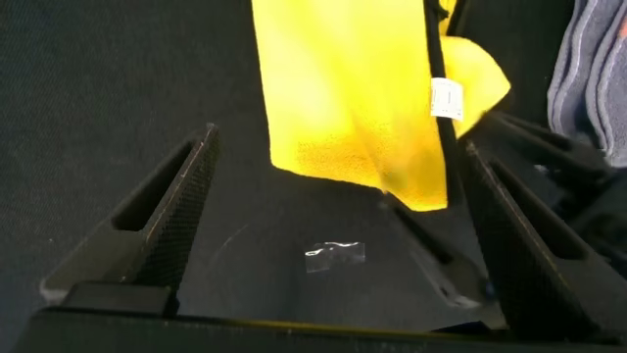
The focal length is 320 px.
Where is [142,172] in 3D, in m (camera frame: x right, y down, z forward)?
(-0.133, -0.002, 0.255)

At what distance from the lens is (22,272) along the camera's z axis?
285 millimetres

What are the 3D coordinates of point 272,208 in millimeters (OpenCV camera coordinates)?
(-31, 29, 281)

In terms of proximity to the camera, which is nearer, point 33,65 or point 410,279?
point 33,65

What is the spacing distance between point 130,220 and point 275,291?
26.6 centimetres

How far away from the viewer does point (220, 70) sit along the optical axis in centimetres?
22.7

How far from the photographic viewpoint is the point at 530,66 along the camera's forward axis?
0.24 meters

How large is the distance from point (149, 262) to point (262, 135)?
0.606 feet

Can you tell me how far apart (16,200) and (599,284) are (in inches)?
13.98

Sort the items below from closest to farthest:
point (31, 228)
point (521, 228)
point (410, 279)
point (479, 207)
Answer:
1. point (521, 228)
2. point (479, 207)
3. point (31, 228)
4. point (410, 279)

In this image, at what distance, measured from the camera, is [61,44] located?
0.21 metres

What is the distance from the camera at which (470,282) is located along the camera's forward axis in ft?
0.53

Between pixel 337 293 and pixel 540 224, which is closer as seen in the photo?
pixel 540 224

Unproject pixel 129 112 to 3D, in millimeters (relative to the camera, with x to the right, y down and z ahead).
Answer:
(-132, -47, 234)

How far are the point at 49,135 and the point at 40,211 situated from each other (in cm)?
7.1

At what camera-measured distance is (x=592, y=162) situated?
0.627 ft

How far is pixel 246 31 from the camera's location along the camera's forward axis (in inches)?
8.59

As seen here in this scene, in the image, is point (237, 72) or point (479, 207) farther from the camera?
point (237, 72)

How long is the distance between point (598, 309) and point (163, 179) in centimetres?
11.1

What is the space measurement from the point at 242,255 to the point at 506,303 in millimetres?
245

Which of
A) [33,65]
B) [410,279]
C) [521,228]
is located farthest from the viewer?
[410,279]

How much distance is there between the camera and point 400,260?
32.1 cm

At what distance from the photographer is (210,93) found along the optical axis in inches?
9.21
